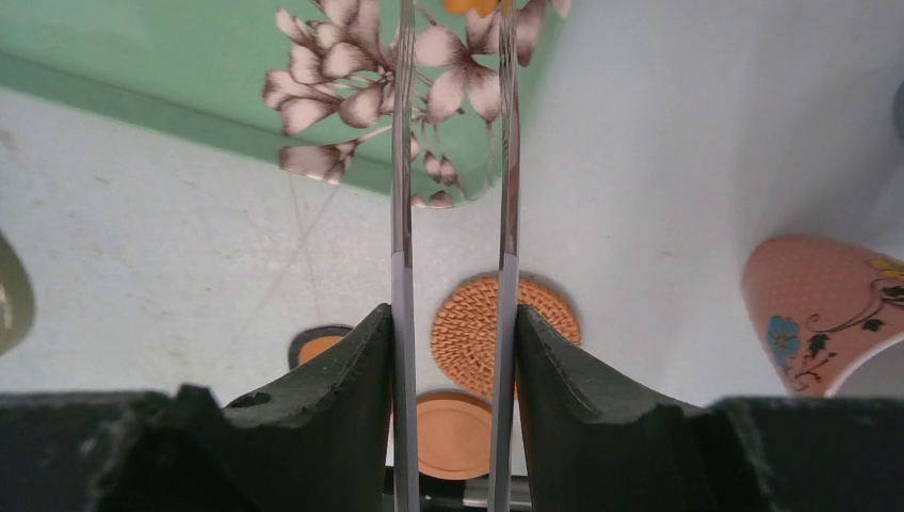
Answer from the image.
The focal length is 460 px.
<question>Would the pinkish cup @ (823, 287) be in the half of this photo touching the neighbouring image if the neighbour went on the right?</question>
<answer>yes</answer>
<question>To grab the pinkish cup @ (823, 287), should the gripper move toward the right or left side of the image?</question>
<answer>right</answer>
